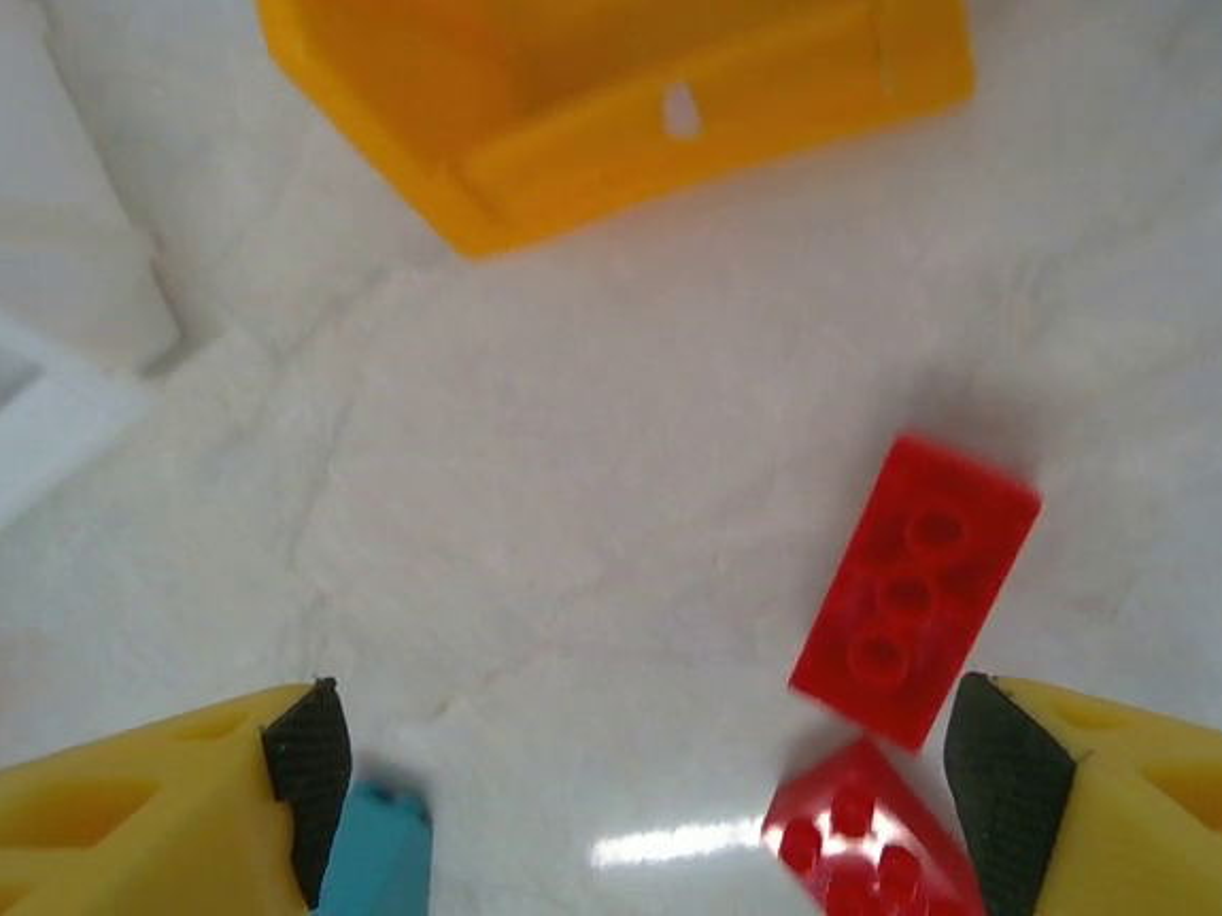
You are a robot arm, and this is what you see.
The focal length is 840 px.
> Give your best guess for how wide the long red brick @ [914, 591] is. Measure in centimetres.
Approx. 3.2 cm.
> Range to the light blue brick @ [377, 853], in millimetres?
Approx. 250 mm.
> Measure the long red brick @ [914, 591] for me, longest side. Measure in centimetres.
Approx. 6.5 cm.
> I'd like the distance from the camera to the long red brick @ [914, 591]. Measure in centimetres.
Approx. 18.0 cm.
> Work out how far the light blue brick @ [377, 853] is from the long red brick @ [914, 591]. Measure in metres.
Approx. 0.182 m.
